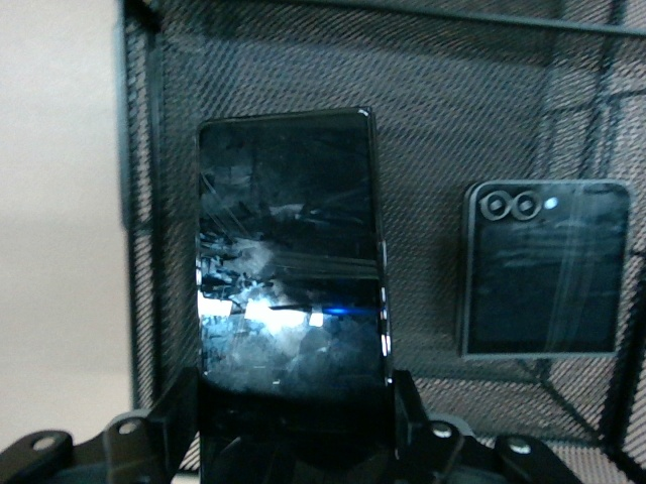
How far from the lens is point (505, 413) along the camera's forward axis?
0.235m

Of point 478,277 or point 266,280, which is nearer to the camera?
point 266,280

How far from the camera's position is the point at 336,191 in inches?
5.79

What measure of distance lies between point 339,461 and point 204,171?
11.7 centimetres

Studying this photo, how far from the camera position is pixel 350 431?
0.138 metres

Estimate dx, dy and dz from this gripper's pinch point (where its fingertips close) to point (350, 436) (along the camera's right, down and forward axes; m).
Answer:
(0.020, 0.009, -0.026)

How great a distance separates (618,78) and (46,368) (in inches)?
17.57

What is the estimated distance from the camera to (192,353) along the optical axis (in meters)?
0.219

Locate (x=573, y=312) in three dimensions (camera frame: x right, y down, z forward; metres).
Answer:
(0.113, 0.031, 0.176)

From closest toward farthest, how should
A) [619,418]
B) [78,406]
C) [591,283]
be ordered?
[591,283], [619,418], [78,406]

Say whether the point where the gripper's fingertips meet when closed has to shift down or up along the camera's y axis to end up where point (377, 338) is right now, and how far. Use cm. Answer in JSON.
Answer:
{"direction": "up", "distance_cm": 2.5}

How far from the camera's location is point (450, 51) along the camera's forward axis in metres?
0.170

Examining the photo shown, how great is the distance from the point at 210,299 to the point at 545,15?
314 millimetres

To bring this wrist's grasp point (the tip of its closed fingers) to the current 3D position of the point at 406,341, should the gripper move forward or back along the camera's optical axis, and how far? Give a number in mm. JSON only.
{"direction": "forward", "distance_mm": 75}

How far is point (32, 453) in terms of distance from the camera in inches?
3.86

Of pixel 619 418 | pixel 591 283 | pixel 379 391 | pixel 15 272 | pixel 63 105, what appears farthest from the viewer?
pixel 15 272

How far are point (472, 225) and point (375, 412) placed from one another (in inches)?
3.50

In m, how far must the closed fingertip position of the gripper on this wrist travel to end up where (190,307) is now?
0.078

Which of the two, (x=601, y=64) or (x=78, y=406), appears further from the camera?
(x=78, y=406)

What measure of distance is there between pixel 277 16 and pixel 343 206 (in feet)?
0.254

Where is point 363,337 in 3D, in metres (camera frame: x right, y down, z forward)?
(0.014, 0.034, 0.141)

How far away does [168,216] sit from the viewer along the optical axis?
0.179 m

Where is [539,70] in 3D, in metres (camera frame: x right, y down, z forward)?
(0.110, -0.089, 0.199)

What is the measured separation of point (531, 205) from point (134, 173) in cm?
17.0

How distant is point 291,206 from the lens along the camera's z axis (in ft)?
0.485

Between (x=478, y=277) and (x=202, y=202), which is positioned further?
(x=478, y=277)

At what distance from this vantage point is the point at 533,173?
0.784ft
